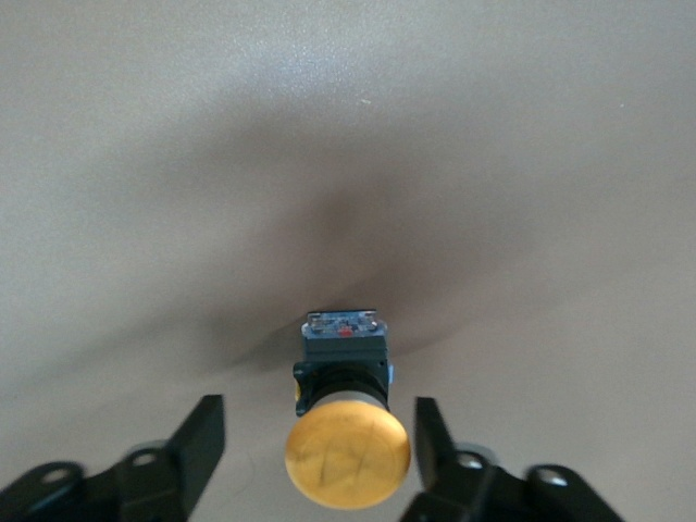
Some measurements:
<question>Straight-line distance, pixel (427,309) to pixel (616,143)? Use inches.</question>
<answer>~4.3in</answer>
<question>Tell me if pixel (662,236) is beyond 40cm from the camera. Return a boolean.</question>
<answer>False</answer>
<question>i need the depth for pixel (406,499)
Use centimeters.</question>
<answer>~23.6cm</answer>
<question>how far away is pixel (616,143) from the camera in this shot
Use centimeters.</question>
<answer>~18.0cm</answer>
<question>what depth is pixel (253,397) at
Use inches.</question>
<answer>~8.1in</answer>
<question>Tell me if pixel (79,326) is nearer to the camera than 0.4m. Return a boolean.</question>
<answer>True</answer>
